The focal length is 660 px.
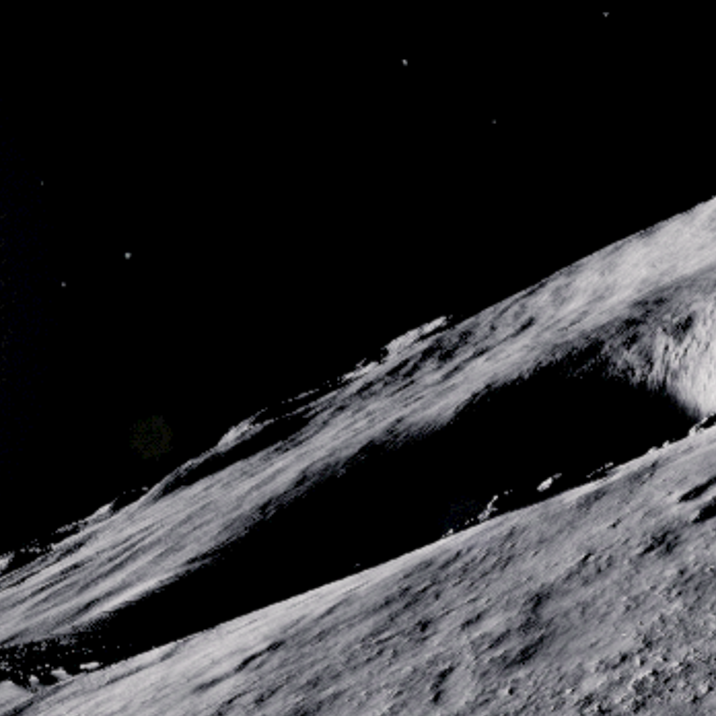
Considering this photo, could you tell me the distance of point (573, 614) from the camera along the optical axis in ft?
31.2

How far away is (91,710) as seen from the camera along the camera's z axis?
15.2 m

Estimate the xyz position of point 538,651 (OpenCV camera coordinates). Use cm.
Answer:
(247, 412, 882)

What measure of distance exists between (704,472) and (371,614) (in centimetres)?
707

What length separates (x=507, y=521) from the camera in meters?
16.8

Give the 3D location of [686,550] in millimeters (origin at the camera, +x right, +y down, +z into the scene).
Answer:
(4880, 3005, 10111)

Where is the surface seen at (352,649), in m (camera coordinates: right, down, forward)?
(-0.11, 5.60, 11.78)

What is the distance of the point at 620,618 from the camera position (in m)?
8.82

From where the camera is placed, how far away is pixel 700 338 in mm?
83769

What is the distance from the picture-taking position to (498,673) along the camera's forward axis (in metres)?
8.63

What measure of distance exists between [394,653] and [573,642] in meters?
3.36

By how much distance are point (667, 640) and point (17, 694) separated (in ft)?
88.4

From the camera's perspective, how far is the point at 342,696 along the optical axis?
992 centimetres

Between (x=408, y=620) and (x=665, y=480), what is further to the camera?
(x=665, y=480)

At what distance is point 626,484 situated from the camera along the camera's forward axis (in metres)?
14.6

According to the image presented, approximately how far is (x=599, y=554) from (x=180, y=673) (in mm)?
10367

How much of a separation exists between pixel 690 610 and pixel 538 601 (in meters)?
2.60

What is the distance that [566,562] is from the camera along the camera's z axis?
1161 centimetres

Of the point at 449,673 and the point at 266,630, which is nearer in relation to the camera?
the point at 449,673

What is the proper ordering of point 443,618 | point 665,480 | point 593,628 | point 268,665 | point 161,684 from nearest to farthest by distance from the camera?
point 593,628
point 443,618
point 268,665
point 665,480
point 161,684

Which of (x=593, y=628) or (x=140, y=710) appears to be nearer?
(x=593, y=628)

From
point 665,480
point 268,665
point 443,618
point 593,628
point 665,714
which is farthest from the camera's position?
point 665,480

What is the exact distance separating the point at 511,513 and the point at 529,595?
753 cm
